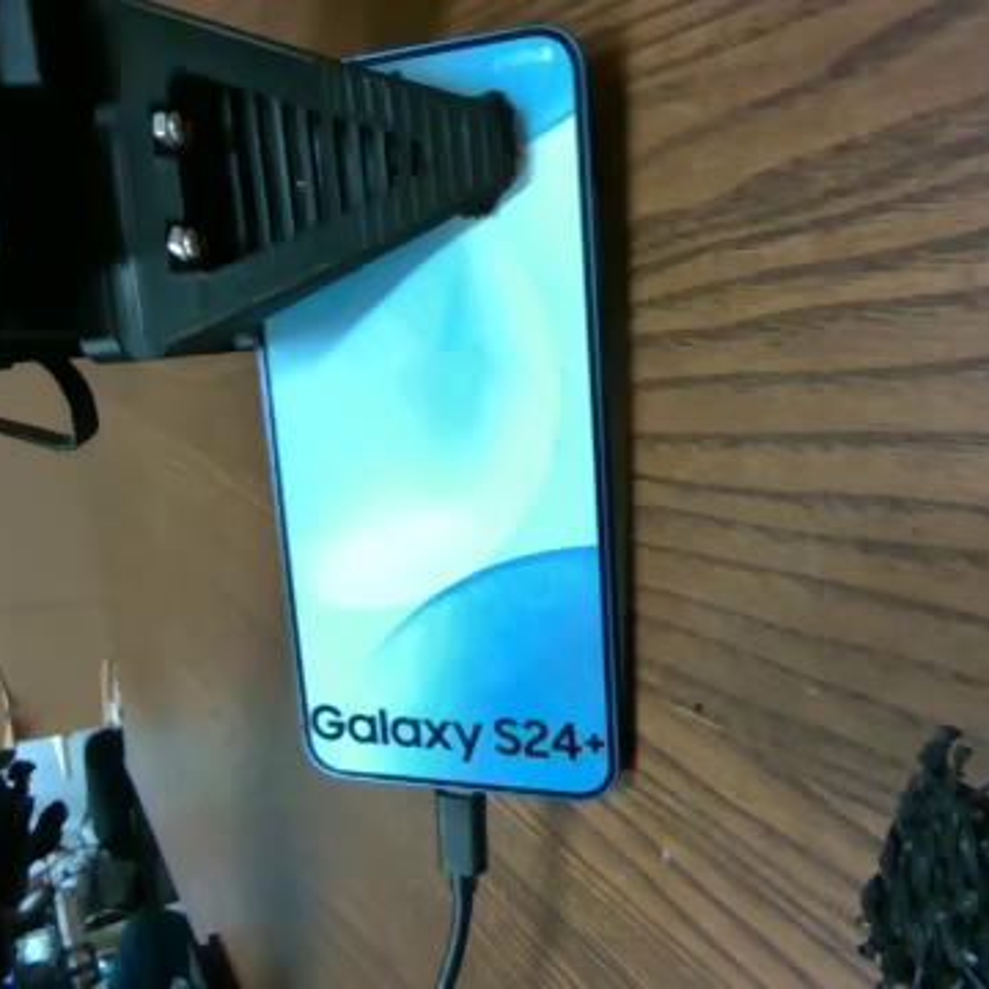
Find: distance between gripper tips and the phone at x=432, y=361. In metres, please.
0.111
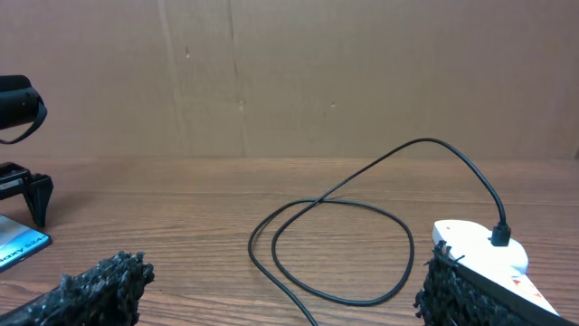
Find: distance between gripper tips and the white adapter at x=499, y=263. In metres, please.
0.271
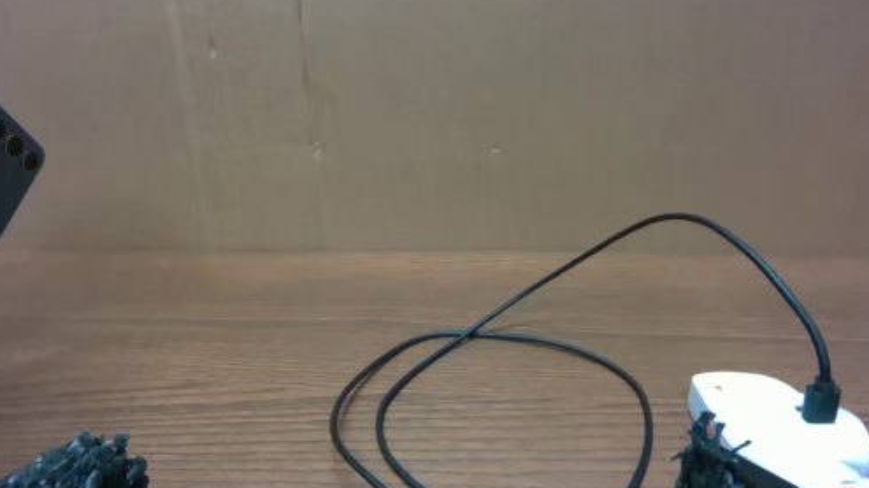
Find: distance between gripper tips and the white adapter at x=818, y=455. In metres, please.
0.271
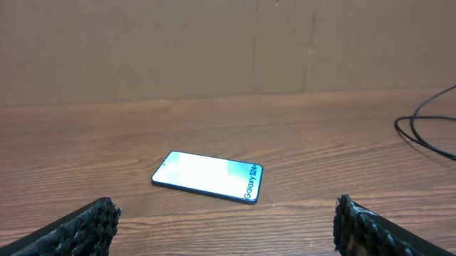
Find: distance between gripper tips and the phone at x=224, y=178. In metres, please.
0.247
